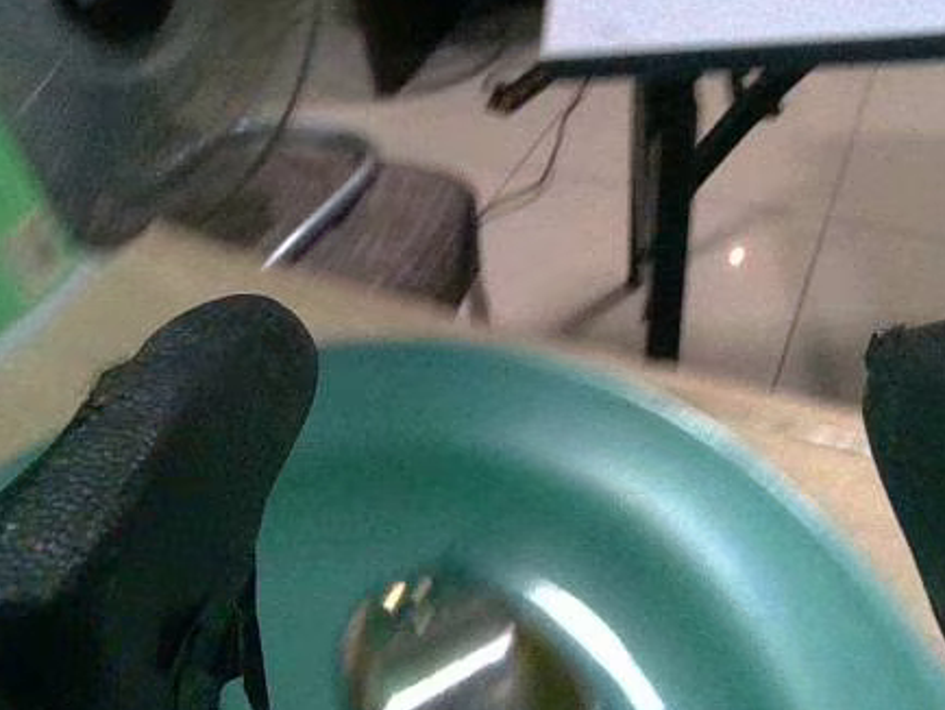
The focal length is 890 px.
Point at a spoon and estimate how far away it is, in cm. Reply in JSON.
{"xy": [469, 702], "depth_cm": 16.4}
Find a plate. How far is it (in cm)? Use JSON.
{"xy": [739, 650], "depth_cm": 17.1}
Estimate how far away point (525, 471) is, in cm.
20.6
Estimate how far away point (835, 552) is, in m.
0.168
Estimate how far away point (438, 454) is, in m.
0.211
